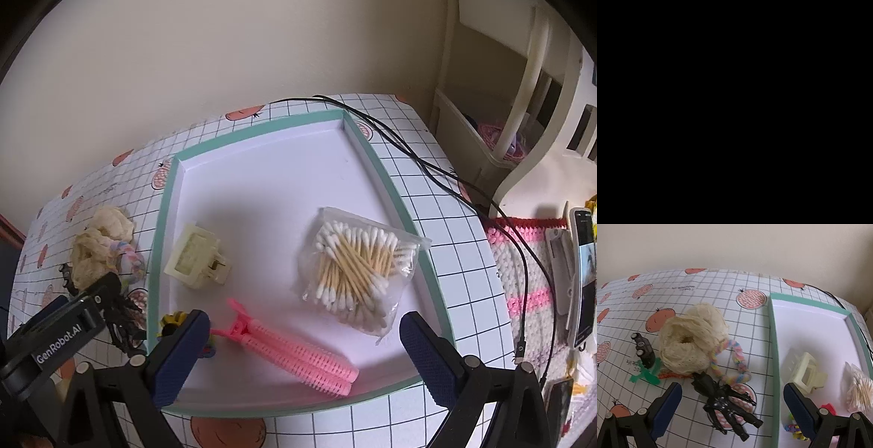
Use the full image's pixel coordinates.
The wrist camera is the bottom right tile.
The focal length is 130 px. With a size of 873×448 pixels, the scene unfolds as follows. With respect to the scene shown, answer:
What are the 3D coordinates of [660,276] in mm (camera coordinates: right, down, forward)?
(-239, -199, 353)

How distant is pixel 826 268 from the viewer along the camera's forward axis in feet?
0.979

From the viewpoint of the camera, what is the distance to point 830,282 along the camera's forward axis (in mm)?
327

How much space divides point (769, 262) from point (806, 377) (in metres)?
0.342

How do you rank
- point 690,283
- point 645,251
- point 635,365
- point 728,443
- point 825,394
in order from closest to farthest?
point 728,443 → point 825,394 → point 635,365 → point 690,283 → point 645,251

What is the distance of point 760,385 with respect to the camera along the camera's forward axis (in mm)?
175

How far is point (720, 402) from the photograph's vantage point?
14.0 cm

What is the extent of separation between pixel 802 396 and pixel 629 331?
32.4 cm

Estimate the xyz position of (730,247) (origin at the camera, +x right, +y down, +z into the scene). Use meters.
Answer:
(-0.012, -0.267, 0.336)

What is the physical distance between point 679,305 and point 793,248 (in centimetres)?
34.1

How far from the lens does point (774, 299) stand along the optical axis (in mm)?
254

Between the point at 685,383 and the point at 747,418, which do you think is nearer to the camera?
the point at 747,418

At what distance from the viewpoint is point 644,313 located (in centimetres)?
25.7

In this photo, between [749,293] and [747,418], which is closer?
[747,418]

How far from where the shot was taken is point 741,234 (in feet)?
0.967

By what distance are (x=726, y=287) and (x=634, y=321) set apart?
0.771ft

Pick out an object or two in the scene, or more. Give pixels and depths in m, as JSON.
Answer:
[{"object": "scrunchie", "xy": [691, 339], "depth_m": 0.172}]

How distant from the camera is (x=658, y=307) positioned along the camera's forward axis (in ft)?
0.873
